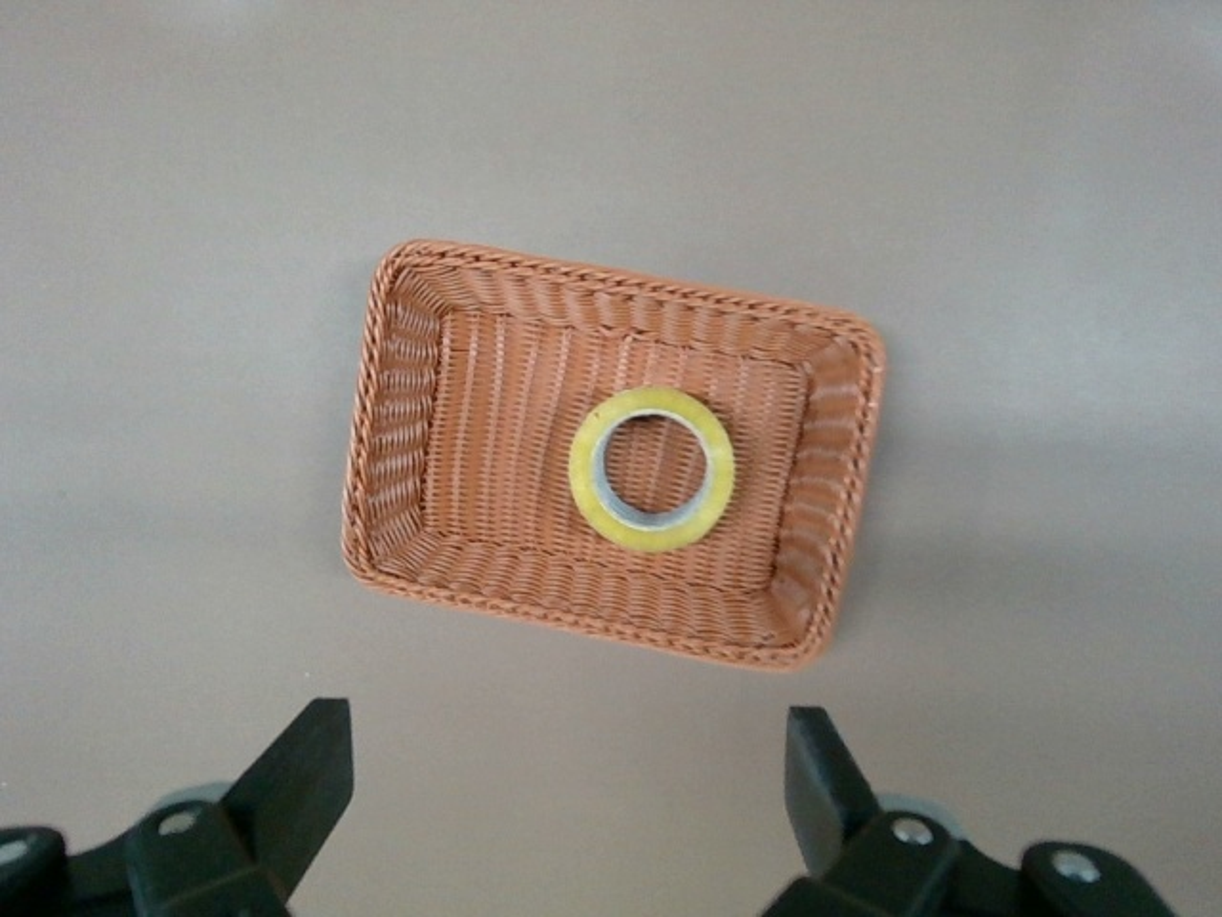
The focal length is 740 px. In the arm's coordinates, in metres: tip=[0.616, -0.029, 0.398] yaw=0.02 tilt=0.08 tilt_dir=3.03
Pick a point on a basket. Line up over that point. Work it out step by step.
Basket: pixel (401, 430)
Where the gripper would land: (644, 512)
Error right in the picture ≈ -0.176 m
Error up in the picture ≈ 0.062 m
Picture right, in the arm's axes = (cos(yaw), sin(yaw)) = (cos(0.02), sin(0.02)) = (1.000, 0.020)
Picture up, in the arm's axes = (-sin(yaw), cos(yaw)) = (-0.020, 1.000)
Move = error right × picture right + error up × picture up = -0.176 × (1.000, 0.020) + 0.062 × (-0.020, 1.000) = (-0.177, 0.058) m
Target = tip + move = (0.616, -0.029) + (-0.177, 0.058) = (0.439, 0.029) m
Distance to move = √((-0.177)² + 0.058²) = 0.186 m
Lined up before moving (within 0.02 m)? 0.186 ≥ 0.02, so no
